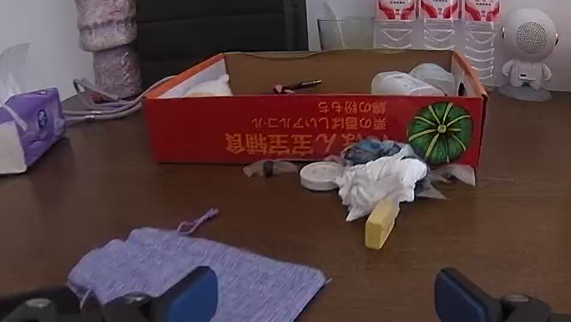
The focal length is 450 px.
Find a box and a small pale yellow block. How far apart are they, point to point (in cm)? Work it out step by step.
Box: pixel (254, 124), depth ≈ 40.4 cm
Small pale yellow block: pixel (381, 222), depth ≈ 28.7 cm
Offset across the image ≈ 12.6 cm
Depth offset = 40.4 - 28.7 = 11.7 cm
Distance = sqrt(offset across the image^2 + depth offset^2) = sqrt(12.6^2 + 11.7^2) = 17.2 cm
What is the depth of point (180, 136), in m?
0.422
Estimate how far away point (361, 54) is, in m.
0.582
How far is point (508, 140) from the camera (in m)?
0.459
